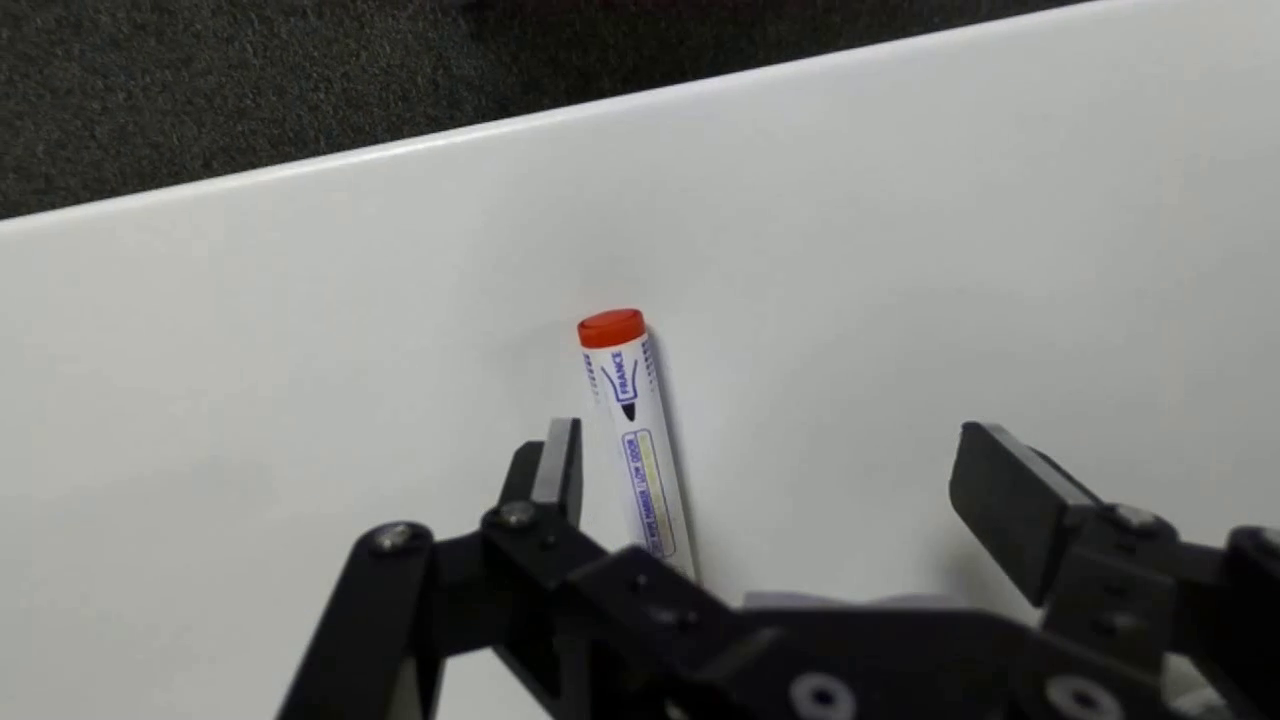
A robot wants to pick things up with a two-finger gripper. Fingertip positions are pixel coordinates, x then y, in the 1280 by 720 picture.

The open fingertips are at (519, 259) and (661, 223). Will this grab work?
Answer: No

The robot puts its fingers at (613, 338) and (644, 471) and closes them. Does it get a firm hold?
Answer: No

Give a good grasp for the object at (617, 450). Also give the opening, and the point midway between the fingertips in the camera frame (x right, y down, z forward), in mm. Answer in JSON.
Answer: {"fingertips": [[572, 458], [702, 427]], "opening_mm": 41, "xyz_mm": [-1, 25, 225]}

